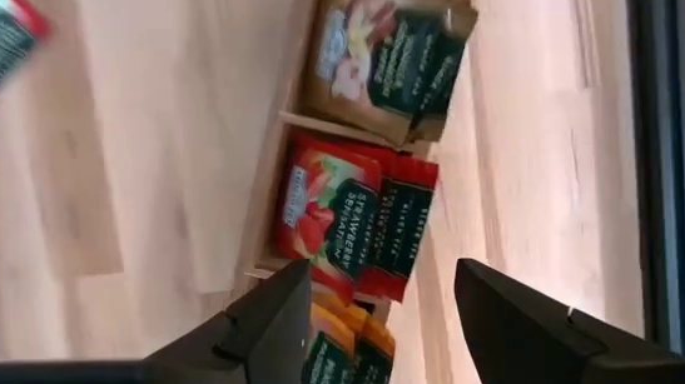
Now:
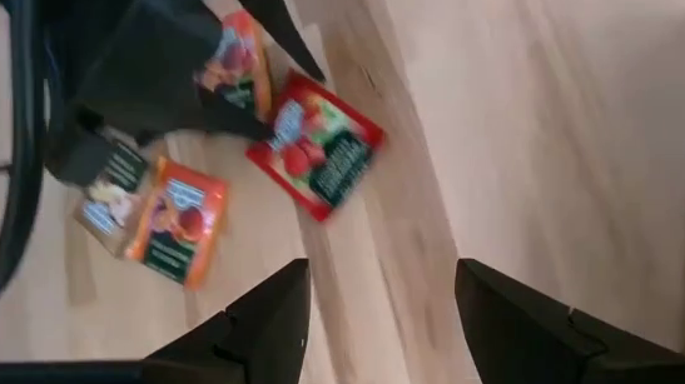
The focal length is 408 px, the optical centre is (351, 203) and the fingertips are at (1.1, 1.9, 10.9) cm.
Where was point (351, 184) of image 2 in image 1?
[8, 69]
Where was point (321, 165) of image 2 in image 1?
out of view
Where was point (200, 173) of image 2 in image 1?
out of view
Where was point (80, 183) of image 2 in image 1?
out of view
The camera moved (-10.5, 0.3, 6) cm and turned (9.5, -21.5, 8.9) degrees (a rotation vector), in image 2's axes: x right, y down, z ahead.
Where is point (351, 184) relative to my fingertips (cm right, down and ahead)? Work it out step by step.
Match in image 1: (8, 69)
Lens distortion: small
Without the rotation = (8, 69) rotated by (-9.5, 21.5, -8.9) degrees = (211, 191)
Shift in x = 211 - 351 = -140 px
Pixels from centre = 211 - 351 = -140 px
Depth = (focal length * move right - pixels from centre * move ahead) / shift = (408 * (-10.5) - (-140) * 6) / (-140) = (-4284 - (-840)) / (-140) = -3444 / (-140) = 24.6 cm
Right of the camera = (x - centre x) * depth / focal length = (351 - 351) * 24.6 / 408 = 0.0 cm
Down from the camera = (y - centre y) * depth / focal length = (184 - 203) * 24.6 / 408 = -1.1 cm
From the fingertips = (right, down, depth) - fingertips = (0.0, -1.1, 24.6) - (1.1, 1.9, 10.9) = (-1.1, -3.0, 13.7) cm
Between the fingers? no
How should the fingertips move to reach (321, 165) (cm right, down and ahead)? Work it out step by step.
Match in image 1: out of view, so can't triangulate
Depth by eye: about 24.5 cm
Right of the camera = (x - centre x) * depth / focal length = (321 - 351) * 24.5 / 408 = -1.8 cm
Down from the camera = (y - centre y) * depth / focal length = (165 - 203) * 24.5 / 408 = -2.3 cm
From the fingertips = (right, down, depth) - fingertips = (-1.8, -2.3, 24.5) - (1.1, 1.9, 10.9) = (-2.9, -4.2, 13.6) cm
Between the fingers? no
